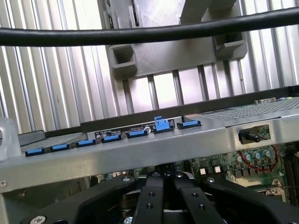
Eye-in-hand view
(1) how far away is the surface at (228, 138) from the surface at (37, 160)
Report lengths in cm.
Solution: 12.5 cm.
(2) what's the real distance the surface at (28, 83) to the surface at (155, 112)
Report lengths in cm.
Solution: 20.7 cm.
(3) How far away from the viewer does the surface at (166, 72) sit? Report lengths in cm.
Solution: 28.5 cm.
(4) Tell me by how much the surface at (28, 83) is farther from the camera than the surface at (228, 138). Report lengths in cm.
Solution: 17.5 cm.
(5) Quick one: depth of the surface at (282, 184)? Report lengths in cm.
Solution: 26.5 cm.
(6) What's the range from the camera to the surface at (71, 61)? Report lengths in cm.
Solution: 28.8 cm.
